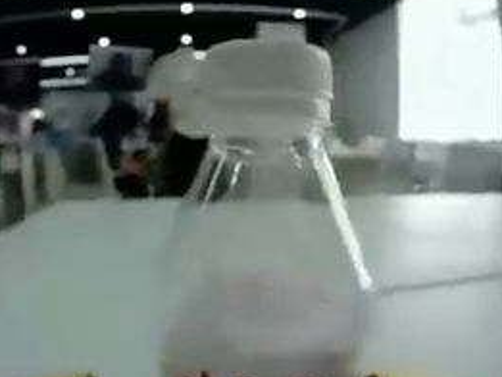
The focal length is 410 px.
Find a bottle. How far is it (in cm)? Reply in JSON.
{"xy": [270, 279], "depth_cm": 8.4}
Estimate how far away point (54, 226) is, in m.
0.687
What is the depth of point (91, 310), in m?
0.347
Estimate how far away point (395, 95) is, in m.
4.419
